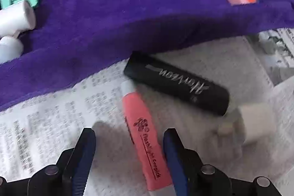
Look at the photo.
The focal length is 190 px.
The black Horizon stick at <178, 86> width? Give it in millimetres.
about 21 mm

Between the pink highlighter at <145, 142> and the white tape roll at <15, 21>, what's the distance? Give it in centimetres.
about 14.0 cm

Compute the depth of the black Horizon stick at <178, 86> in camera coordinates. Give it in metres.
about 0.129 m

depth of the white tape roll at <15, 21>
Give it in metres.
about 0.135 m

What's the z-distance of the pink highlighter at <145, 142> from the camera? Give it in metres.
about 0.110 m

